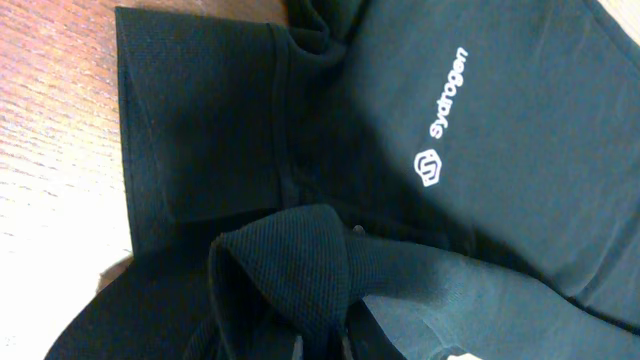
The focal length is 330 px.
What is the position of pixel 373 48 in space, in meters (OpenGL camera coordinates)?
(0.030, 0.077, -0.189)

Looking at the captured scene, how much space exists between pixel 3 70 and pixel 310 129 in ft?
0.43

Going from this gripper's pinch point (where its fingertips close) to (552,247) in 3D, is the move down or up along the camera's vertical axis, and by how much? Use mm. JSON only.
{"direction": "down", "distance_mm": 25}

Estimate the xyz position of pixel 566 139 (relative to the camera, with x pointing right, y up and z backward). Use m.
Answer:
(0.208, 0.035, -0.274)

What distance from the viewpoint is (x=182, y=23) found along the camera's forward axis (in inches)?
5.41

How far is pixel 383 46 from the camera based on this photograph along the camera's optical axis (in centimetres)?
19.2

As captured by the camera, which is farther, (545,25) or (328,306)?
(545,25)

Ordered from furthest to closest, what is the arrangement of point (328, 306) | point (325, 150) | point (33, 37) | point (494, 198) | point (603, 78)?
1. point (603, 78)
2. point (494, 198)
3. point (325, 150)
4. point (33, 37)
5. point (328, 306)

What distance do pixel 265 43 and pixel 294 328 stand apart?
13.0 centimetres

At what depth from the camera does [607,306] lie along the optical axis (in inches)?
13.06

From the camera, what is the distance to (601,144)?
0.30 metres

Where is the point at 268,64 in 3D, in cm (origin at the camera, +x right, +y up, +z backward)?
(-2.6, 5.6, -15.5)

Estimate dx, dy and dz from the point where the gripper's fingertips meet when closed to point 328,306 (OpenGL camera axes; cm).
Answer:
(0.2, 0.3, 1.5)

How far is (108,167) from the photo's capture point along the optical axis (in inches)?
5.67

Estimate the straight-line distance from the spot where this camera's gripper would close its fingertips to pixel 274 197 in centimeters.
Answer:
7.8

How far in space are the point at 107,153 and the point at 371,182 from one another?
0.453ft

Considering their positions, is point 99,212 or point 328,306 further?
point 99,212

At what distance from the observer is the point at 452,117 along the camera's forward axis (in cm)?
22.1

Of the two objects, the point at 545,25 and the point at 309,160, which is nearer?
the point at 309,160

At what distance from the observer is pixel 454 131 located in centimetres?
22.3

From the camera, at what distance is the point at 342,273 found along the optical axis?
89mm

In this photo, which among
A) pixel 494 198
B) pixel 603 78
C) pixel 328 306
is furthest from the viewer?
pixel 603 78

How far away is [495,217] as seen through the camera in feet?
0.82

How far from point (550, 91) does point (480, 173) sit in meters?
0.10

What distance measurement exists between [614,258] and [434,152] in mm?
263

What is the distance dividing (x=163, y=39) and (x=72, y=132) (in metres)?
0.06

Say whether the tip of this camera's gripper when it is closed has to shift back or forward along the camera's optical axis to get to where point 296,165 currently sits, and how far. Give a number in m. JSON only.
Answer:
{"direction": "forward", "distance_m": 0.082}
